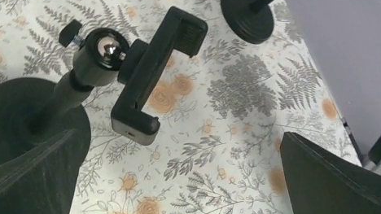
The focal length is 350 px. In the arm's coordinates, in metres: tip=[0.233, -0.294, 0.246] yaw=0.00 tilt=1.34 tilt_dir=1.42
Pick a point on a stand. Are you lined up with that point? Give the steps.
Stand: pixel (30, 126)
Spot straight below the gripper: (42, 200)
Error right in the image ≈ -0.026 m
Error up in the image ≈ 0.066 m
Image right, in the arm's axes = (cos(yaw), sin(yaw)) = (cos(0.00), sin(0.00)) = (1.000, 0.000)
Image up, in the arm's axes = (-sin(yaw), cos(yaw)) = (0.000, 1.000)
Move = error right × image right + error up × image up = -0.026 × (1.000, 0.000) + 0.066 × (0.000, 1.000) = (-0.026, 0.066) m
Goal = tip + move = (0.233, -0.294) + (-0.026, 0.066) = (0.207, -0.228) m
Distance to move = √((-0.026)² + 0.066²) = 0.071 m
Lined up (within 0.02 m)? 0.071 ≥ 0.02, so no
